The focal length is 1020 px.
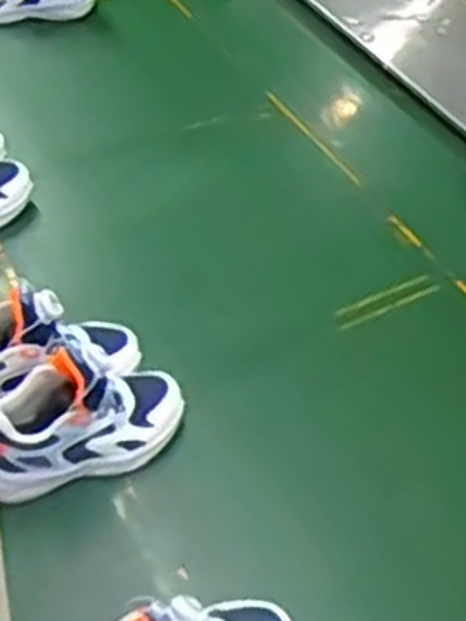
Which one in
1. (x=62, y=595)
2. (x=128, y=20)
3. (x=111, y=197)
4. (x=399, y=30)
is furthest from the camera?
(x=399, y=30)

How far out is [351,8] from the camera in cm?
165.6

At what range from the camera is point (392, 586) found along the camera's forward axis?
2.976 ft

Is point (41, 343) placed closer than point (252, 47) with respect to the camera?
Yes

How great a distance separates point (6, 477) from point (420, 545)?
1.185 ft

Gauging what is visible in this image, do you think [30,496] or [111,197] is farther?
[111,197]

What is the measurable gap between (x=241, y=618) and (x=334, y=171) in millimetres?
642

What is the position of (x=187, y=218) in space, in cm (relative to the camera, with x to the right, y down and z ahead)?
(-5.4, -10.9, 120.0)

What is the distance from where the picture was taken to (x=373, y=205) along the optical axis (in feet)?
4.14

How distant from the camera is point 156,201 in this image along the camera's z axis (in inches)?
47.88

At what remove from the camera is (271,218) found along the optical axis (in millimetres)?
1214

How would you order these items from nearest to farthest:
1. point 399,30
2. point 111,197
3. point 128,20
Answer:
1. point 111,197
2. point 128,20
3. point 399,30

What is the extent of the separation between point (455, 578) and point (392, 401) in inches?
7.26

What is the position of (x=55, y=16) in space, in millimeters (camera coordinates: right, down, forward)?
(-259, -427, 1453)

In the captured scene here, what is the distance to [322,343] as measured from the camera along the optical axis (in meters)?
1.08

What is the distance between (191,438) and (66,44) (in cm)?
70.8

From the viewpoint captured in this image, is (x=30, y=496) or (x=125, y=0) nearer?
(x=30, y=496)

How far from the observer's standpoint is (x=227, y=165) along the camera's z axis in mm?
1272

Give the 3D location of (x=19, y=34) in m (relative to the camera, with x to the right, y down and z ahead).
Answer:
(-0.310, -0.399, 1.454)

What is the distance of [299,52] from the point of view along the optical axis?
64.33 inches

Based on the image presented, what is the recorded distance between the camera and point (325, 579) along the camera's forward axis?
2.999 feet

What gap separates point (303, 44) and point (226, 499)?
908 mm

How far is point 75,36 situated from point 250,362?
658 millimetres
